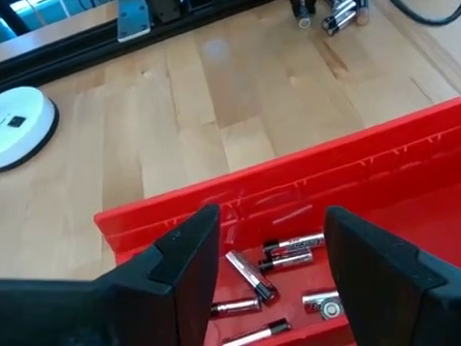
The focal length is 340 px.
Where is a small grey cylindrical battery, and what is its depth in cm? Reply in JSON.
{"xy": [263, 287], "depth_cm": 25.5}
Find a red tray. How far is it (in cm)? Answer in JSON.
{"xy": [443, 175], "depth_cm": 25.6}
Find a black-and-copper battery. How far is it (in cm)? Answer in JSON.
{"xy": [274, 247], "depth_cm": 26.9}
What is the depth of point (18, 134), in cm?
40.6
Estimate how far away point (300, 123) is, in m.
0.35
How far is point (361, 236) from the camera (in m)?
0.08
